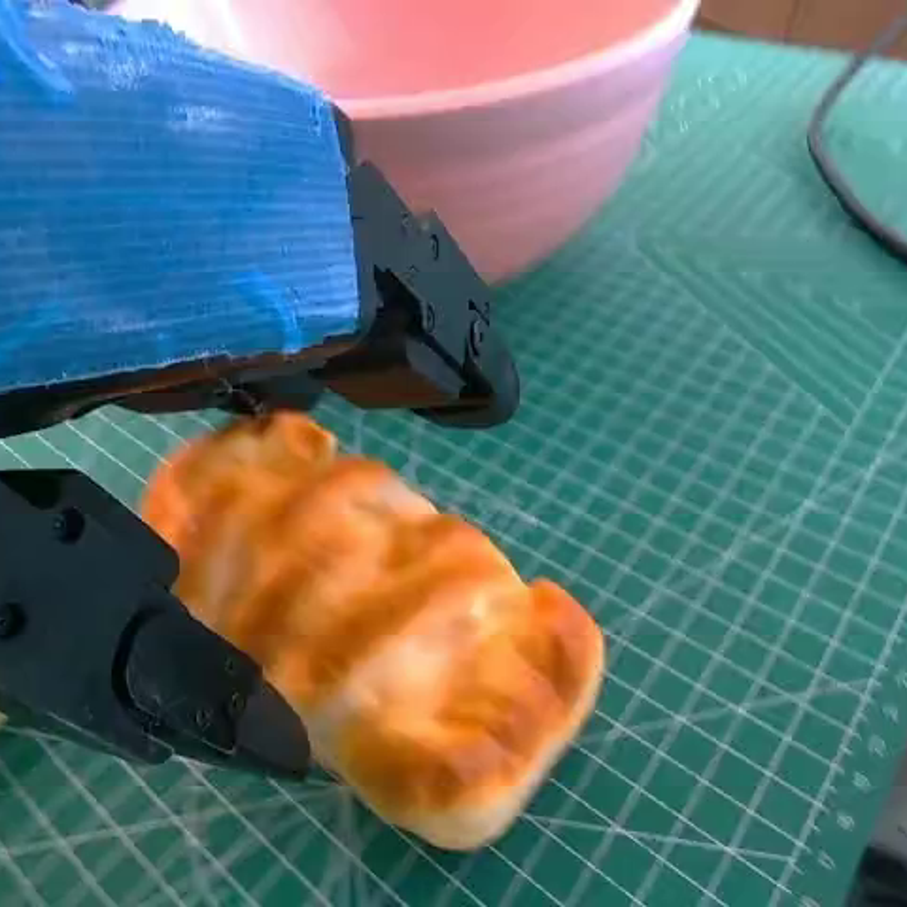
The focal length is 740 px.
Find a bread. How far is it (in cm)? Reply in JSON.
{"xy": [441, 679], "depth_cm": 12.9}
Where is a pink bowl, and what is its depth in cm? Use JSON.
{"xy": [505, 112], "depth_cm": 17.3}
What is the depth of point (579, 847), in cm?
14.5
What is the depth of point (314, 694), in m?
0.13
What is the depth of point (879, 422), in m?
0.21
